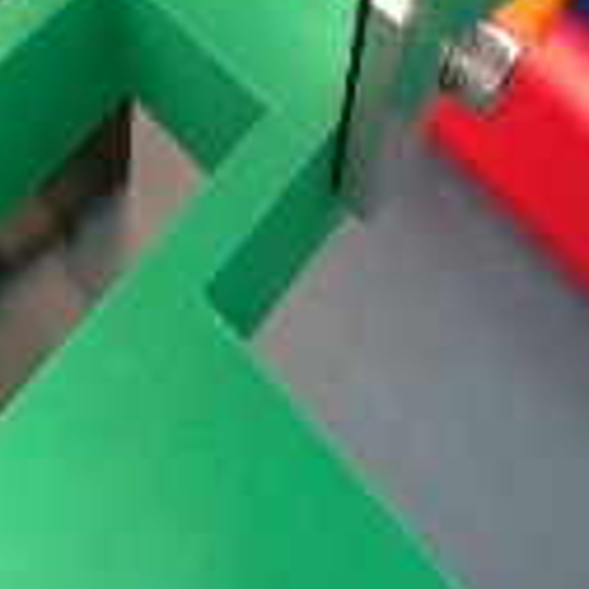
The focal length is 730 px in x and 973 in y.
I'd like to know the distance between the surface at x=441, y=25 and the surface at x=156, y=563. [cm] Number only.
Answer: 7.1
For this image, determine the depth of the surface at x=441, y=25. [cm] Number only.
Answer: 10.9
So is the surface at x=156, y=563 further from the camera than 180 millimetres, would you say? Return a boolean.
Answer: false
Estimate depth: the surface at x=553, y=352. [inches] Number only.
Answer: 11.8
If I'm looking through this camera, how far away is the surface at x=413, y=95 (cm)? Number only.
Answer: 12.1
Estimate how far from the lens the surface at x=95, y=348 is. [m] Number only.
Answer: 0.111
